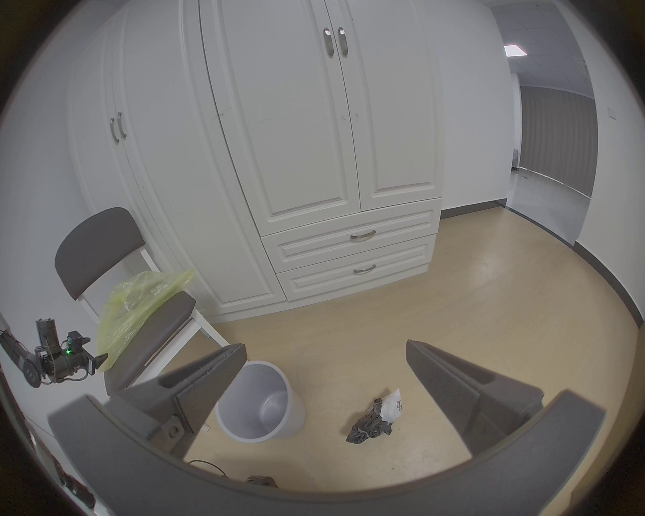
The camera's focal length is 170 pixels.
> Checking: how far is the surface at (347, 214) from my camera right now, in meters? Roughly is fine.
The camera is 0.65 meters from the surface at (347, 214).
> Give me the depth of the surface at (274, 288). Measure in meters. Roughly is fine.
I'd say 0.79 meters.
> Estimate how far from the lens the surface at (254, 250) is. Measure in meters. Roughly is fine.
Approximately 0.66 meters.
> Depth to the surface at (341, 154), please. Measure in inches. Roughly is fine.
About 21 inches from the camera.
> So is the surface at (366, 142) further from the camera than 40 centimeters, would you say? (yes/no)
Yes
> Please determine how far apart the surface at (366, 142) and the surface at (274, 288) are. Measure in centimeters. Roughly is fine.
My estimate is 71 centimeters.
